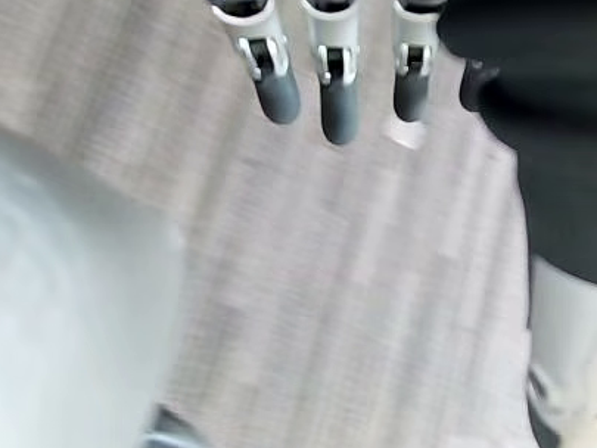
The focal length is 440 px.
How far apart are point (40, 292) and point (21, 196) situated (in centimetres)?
3.2

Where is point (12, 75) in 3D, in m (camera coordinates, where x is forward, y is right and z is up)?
(0.560, -0.310, 0.166)

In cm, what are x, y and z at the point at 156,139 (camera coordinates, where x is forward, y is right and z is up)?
(58.5, -16.8, 10.4)

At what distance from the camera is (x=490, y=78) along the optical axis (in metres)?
0.060

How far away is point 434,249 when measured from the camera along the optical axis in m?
0.661

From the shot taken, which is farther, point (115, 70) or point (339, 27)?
point (115, 70)

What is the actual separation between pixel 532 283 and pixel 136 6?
2.073 ft

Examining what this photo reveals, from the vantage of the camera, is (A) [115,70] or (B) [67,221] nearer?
(B) [67,221]

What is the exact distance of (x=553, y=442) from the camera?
78 mm

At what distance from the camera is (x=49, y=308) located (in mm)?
156

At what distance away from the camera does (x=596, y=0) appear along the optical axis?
0.043 meters

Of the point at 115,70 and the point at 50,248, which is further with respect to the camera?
the point at 115,70

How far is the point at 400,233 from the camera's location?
25.58 inches

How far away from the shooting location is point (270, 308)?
1.979ft

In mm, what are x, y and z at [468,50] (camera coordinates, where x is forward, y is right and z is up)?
(60, 24, 25)

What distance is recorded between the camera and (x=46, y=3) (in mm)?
571

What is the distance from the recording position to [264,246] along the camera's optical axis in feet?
1.986

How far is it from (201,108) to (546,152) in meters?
0.579

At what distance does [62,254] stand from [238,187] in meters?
0.441

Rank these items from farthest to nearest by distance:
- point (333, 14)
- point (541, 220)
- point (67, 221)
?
point (67, 221) > point (333, 14) > point (541, 220)

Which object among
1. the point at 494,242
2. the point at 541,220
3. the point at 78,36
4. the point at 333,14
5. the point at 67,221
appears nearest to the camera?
the point at 541,220

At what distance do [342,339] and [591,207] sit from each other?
0.592m

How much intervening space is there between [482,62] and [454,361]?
68.2 cm
